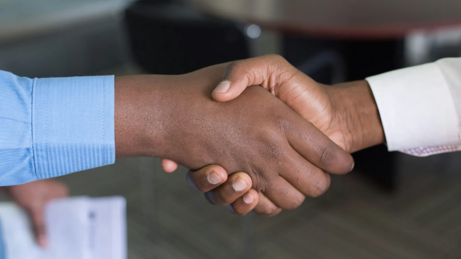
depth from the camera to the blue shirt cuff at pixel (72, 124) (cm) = 57.0
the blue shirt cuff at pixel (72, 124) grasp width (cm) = 6.8
